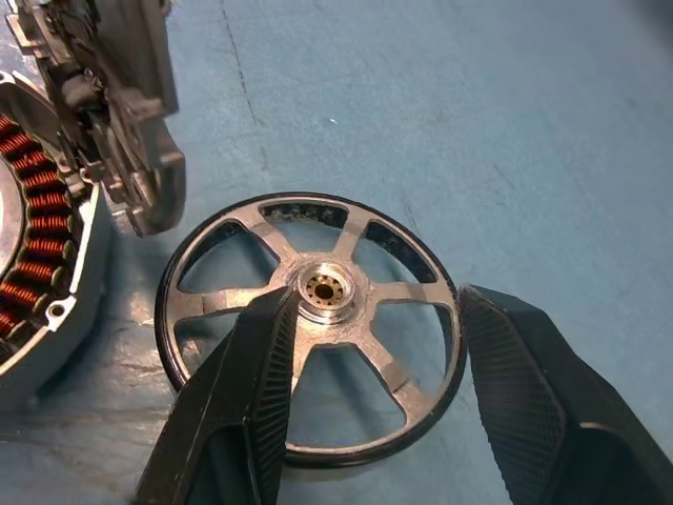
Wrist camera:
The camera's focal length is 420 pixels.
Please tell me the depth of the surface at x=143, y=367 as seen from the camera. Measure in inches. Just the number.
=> 4.8
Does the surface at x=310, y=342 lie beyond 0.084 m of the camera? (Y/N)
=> Y.
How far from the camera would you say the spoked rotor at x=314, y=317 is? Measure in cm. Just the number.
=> 12.2
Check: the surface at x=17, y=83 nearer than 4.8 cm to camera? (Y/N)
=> N.
